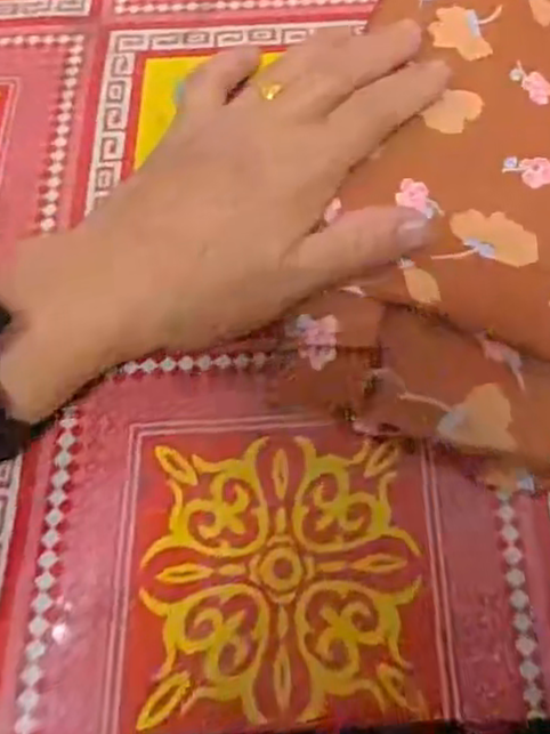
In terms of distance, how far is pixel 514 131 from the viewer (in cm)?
28.8

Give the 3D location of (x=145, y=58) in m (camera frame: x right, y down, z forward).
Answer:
(-0.058, -0.134, 0.334)

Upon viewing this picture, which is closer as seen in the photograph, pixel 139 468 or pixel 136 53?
pixel 139 468

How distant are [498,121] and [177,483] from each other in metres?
0.17

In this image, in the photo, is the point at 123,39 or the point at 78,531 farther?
the point at 123,39

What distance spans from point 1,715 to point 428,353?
161 millimetres

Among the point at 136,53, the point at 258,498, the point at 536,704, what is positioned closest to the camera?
the point at 536,704

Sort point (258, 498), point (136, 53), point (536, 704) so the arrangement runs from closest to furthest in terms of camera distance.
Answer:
1. point (536, 704)
2. point (258, 498)
3. point (136, 53)

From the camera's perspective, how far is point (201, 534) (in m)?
0.28

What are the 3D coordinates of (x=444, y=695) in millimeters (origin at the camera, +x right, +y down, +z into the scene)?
(51, 92, 258)

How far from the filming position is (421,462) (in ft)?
0.90

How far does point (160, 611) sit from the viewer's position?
0.902 feet

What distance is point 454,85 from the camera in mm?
293

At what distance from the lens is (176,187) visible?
0.865 ft

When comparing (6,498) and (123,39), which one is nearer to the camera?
(6,498)

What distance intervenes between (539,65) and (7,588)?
0.26 metres

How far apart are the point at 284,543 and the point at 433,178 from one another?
13.4cm

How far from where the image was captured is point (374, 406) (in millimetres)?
275

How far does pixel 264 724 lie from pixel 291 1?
0.900 feet

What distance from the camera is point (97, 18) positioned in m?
0.34

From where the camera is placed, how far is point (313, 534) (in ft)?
0.90

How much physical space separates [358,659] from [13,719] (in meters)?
0.10

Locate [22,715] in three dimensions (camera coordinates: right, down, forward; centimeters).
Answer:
(-7.0, 9.4, 26.8)
